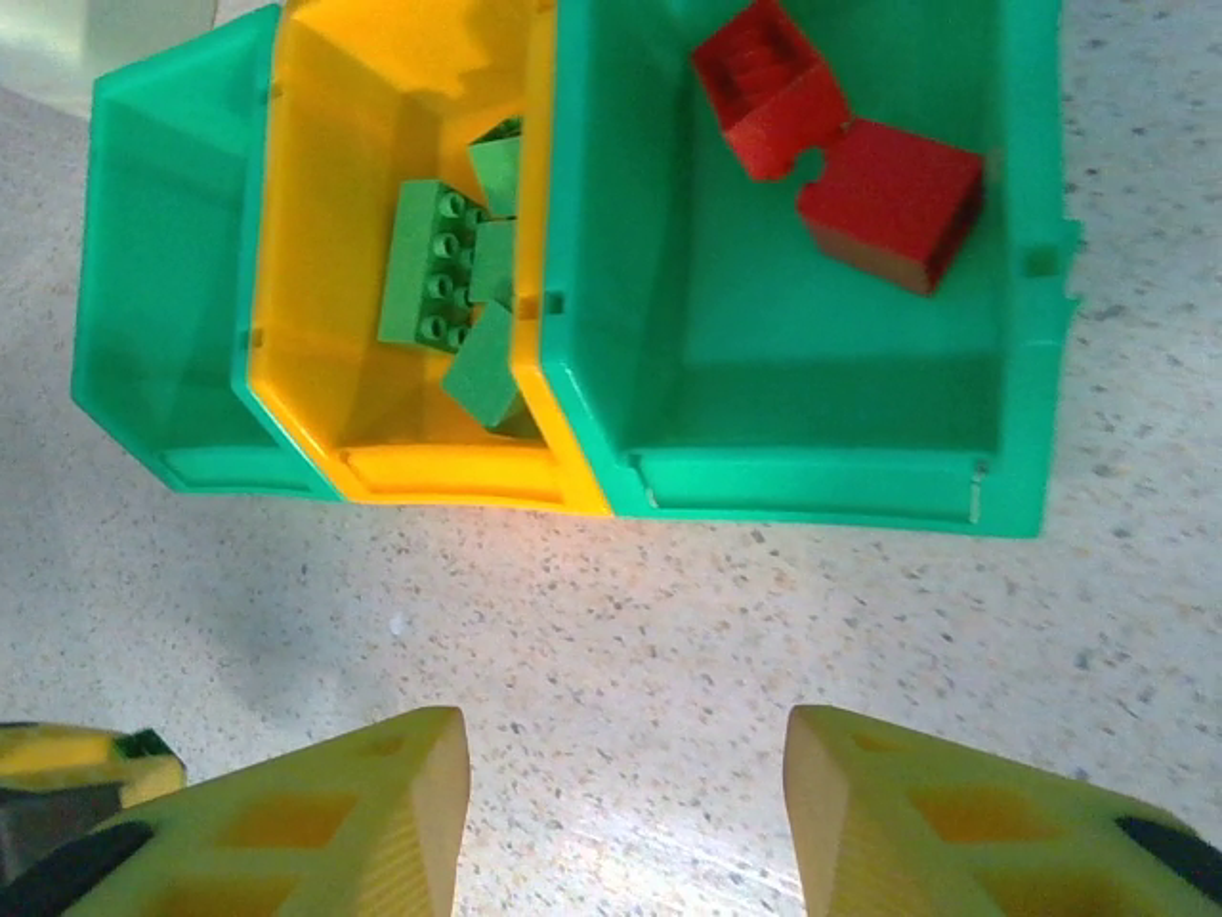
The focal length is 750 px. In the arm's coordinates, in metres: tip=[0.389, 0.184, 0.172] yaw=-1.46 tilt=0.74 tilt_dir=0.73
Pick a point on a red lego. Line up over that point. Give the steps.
Red lego: pixel (774, 90)
Spot straight below the gripper: (861, 631)
Offset right in the picture: about -0.006 m
Offset up in the picture: about 0.152 m
Picture right, in the arm's axes = (cos(yaw), sin(yaw)) = (cos(-1.46), sin(-1.46)) = (0.111, -0.994)
Picture up, in the arm's axes = (-sin(yaw), cos(yaw)) = (0.994, 0.111)
Move = offset right * picture right + offset up * picture up = -0.006 * (0.111, -0.994) + 0.152 * (0.994, 0.111) = (0.150, 0.023) m
New position = tip + move = (0.389, 0.184) + (0.150, 0.023) = (0.539, 0.207) m
Length of the move = sqrt(0.150^2 + 0.023^2) = 0.152 m
Lined up before moving (within 0.02 m)? 0.152 >= 0.02, so no
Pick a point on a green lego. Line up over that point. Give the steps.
Green lego: pixel (426, 306)
Spot straight below the gripper: (861, 631)
Offset right in the picture: about -0.148 m
Offset up in the picture: about 0.119 m
Picture right, in the arm's axes = (cos(yaw), sin(yaw)) = (cos(-1.46), sin(-1.46)) = (0.111, -0.994)
Picture up, in the arm's axes = (-sin(yaw), cos(yaw)) = (0.994, 0.111)
Move = offset right * picture right + offset up * picture up = -0.148 * (0.111, -0.994) + 0.119 * (0.994, 0.111) = (0.102, 0.160) m
New position = tip + move = (0.389, 0.184) + (0.102, 0.160) = (0.491, 0.344) m
Length of the move = sqrt(0.102^2 + 0.160^2) = 0.190 m
Lined up before moving (within 0.02 m)? 0.190 >= 0.02, so no
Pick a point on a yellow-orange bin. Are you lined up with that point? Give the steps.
Yellow-orange bin: pixel (388, 85)
Spot straight below the gripper: (861, 631)
Offset right in the picture: about -0.164 m
Offset up in the picture: about 0.211 m
Picture right, in the arm's axes = (cos(yaw), sin(yaw)) = (cos(-1.46), sin(-1.46)) = (0.111, -0.994)
Picture up, in the arm's axes = (-sin(yaw), cos(yaw)) = (0.994, 0.111)
Move = offset right * picture right + offset up * picture up = -0.164 * (0.111, -0.994) + 0.211 * (0.994, 0.111) = (0.192, 0.186) m
New position = tip + move = (0.389, 0.184) + (0.192, 0.186) = (0.581, 0.370) m
Length of the move = sqrt(0.192^2 + 0.186^2) = 0.267 m
Lined up (within 0.02 m)? 0.267 >= 0.02, so no
